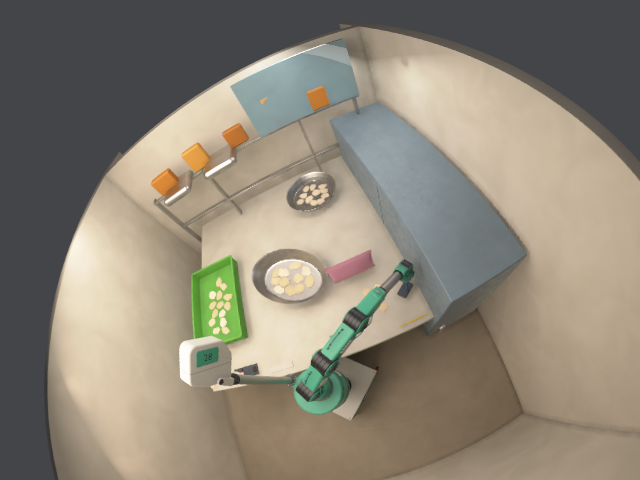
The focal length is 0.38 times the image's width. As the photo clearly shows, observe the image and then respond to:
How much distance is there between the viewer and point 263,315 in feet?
6.780

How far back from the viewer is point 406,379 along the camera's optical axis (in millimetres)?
2053

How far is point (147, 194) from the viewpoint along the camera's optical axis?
242.1cm

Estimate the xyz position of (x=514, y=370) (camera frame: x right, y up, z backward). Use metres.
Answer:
(1.874, -1.258, -1.545)

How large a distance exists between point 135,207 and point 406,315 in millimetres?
3213

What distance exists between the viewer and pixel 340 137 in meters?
2.222

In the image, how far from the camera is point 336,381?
1389mm

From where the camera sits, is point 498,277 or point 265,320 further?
point 265,320

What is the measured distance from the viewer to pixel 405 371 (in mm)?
2100

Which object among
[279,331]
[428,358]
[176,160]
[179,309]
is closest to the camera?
[279,331]

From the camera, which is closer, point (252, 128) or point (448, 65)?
point (448, 65)

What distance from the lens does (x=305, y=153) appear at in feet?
9.074

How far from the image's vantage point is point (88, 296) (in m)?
1.371

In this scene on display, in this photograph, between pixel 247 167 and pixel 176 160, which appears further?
pixel 247 167

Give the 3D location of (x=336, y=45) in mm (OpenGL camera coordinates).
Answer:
(141, 1658, -1588)

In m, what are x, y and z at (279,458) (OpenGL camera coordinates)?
(-0.457, -2.467, -1.908)

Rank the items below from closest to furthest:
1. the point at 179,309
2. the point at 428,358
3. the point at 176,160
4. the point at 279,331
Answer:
the point at 279,331 → the point at 428,358 → the point at 176,160 → the point at 179,309

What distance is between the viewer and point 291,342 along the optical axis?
186.1 centimetres

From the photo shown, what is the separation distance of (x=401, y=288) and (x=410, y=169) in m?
0.910

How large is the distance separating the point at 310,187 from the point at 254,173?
720 mm

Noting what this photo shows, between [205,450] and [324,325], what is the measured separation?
1.985 meters

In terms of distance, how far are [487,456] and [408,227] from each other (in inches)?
82.28

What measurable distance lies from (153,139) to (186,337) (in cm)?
228.0
